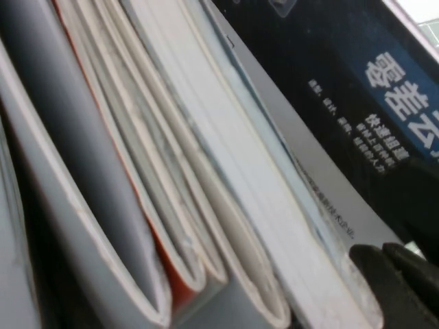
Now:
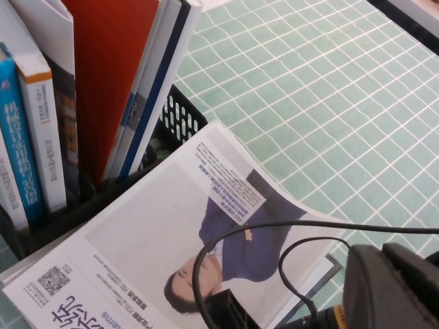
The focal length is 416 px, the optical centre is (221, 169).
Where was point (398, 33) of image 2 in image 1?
out of view
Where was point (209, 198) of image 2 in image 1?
out of view
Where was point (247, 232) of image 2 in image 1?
out of view
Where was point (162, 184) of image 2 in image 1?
out of view
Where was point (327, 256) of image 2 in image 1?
out of view
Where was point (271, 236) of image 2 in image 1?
out of view
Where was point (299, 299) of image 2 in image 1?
out of view
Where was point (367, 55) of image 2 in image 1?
out of view
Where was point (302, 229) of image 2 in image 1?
out of view
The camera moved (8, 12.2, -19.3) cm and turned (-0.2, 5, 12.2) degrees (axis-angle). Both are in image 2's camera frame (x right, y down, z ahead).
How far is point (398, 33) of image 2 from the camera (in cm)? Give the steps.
In image 1: out of view, so can't triangulate
Depth by eye ≈ 93.8 cm
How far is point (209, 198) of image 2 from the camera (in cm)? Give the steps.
In image 1: out of view, so can't triangulate
Depth by eye ≈ 47.1 cm
